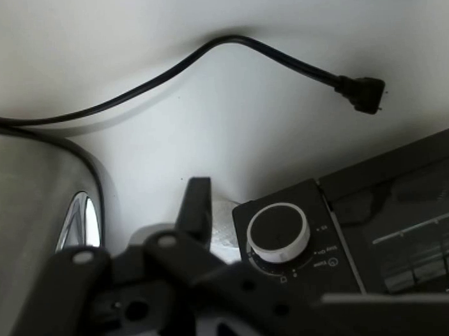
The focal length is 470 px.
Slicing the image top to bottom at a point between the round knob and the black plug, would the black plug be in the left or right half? right
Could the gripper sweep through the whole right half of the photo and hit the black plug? yes
